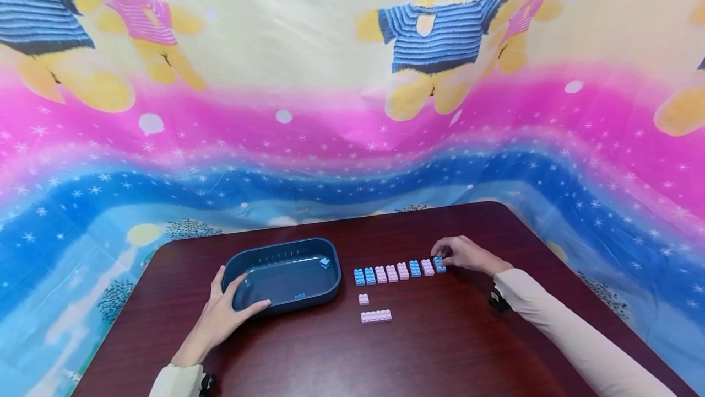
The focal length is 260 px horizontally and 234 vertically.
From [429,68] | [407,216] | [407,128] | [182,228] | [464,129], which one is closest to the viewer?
[429,68]

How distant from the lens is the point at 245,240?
0.721 meters

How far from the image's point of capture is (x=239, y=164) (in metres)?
0.596

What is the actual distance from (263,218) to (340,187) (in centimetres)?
24.6

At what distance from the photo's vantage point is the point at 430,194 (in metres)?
0.755

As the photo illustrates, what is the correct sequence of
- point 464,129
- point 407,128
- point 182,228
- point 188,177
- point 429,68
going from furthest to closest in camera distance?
point 182,228, point 464,129, point 188,177, point 407,128, point 429,68

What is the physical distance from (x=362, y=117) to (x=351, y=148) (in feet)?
0.232

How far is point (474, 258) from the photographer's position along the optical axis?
1.664 feet

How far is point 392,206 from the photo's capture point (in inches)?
29.48

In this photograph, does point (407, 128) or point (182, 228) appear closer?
point (407, 128)

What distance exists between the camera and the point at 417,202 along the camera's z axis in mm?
764

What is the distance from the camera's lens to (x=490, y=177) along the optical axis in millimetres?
733

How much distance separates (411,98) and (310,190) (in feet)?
1.043

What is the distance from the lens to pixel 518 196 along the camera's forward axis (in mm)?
757

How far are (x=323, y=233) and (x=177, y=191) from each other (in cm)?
37.3

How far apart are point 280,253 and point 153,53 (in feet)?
1.627

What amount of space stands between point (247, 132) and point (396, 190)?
38.5 centimetres

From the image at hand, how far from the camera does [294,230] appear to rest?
75.7 cm

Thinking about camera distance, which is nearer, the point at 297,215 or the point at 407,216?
the point at 297,215

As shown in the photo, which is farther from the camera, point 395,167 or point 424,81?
point 395,167

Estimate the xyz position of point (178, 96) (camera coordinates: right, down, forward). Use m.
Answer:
(-0.304, -0.204, 0.463)

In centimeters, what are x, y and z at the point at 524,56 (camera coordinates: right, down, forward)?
(34.2, -30.7, 50.4)

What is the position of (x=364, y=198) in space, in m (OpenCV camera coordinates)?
(0.042, -0.001, 0.665)
